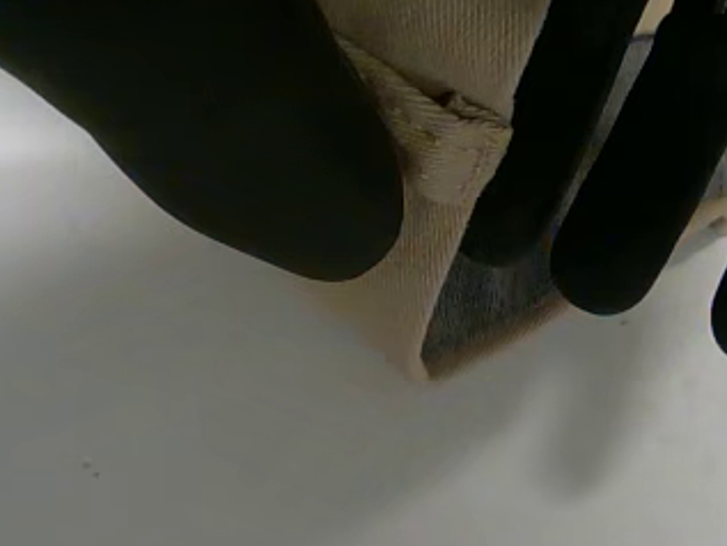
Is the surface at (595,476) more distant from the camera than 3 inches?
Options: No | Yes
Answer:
Yes
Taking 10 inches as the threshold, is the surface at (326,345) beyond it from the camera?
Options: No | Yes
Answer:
No
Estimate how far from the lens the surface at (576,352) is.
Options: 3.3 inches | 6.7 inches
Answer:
6.7 inches
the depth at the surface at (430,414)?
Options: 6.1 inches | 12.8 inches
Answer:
6.1 inches
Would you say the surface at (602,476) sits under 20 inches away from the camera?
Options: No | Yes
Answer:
Yes
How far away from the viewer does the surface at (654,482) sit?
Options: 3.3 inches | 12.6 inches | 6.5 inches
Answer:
6.5 inches
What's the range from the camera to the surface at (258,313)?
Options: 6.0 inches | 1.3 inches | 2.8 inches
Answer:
6.0 inches
